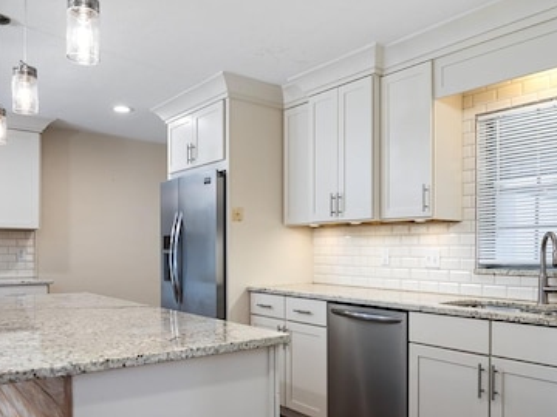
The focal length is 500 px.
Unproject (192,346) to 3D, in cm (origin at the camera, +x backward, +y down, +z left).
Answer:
(-139, 39, 24)

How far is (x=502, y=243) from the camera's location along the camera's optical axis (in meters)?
2.83

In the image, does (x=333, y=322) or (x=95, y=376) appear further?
(x=333, y=322)

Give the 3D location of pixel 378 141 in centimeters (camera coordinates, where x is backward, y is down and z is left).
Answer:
(-320, -42, -64)

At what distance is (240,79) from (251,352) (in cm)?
252

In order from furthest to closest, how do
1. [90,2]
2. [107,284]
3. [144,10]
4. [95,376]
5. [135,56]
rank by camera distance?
[107,284] → [135,56] → [144,10] → [90,2] → [95,376]

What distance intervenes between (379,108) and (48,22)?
196cm

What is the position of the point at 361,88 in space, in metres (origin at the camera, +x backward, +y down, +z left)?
(-3.25, -0.76, -0.54)

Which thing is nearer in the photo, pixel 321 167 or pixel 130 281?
pixel 321 167

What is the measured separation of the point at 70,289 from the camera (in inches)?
203

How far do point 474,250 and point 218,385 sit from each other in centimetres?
201

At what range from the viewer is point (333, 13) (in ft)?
8.77

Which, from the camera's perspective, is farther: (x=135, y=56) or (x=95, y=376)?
(x=135, y=56)

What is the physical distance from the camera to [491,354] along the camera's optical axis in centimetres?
218

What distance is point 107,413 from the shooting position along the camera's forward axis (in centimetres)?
125

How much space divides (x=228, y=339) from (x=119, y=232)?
4.30 m

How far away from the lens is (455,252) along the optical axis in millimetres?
3019

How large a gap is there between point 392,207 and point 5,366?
2.39 m

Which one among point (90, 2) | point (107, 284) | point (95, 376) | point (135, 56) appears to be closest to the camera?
point (95, 376)

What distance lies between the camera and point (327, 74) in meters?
3.43

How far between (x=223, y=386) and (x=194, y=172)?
2.72 meters

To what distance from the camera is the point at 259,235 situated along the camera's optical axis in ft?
12.3

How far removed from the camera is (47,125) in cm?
477
